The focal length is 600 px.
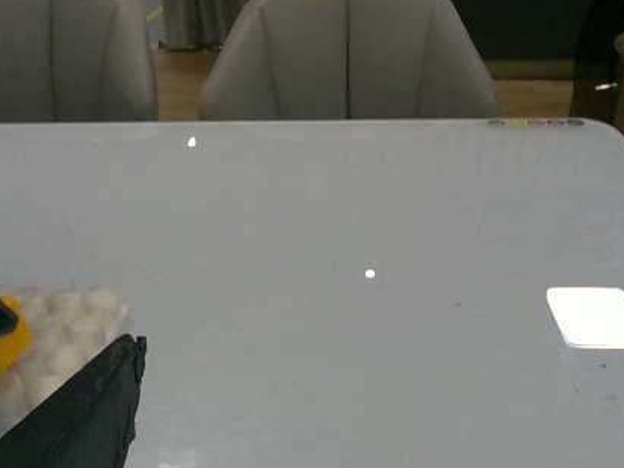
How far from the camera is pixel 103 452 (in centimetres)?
8.7

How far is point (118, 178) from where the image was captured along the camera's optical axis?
737 mm

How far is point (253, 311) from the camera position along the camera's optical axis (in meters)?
0.516

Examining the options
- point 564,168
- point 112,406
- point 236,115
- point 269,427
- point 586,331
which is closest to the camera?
point 112,406

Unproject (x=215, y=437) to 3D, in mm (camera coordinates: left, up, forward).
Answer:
(64, -135, 406)

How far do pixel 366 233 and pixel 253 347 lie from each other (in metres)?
0.199

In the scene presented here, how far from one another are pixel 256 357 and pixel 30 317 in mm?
175

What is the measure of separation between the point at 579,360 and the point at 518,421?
87 millimetres

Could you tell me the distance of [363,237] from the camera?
2.024 ft

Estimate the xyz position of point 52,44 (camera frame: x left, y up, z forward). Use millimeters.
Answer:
(435, 318, 992)

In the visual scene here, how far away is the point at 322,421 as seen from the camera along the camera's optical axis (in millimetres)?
417

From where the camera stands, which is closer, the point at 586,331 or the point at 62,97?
the point at 586,331

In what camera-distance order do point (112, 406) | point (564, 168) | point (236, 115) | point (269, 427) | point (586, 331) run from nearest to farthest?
point (112, 406)
point (269, 427)
point (586, 331)
point (564, 168)
point (236, 115)

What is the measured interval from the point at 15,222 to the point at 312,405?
16.23 inches

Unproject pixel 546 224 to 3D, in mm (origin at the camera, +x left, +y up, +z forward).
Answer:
(-247, 11, 631)

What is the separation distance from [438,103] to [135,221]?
52.1 centimetres

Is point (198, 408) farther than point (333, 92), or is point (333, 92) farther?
point (333, 92)

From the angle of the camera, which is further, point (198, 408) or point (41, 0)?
point (41, 0)

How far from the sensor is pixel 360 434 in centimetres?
40.9

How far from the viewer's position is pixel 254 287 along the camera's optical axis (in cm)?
54.6

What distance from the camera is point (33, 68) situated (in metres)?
0.997

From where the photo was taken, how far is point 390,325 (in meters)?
0.500

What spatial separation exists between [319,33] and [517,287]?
58.2 cm
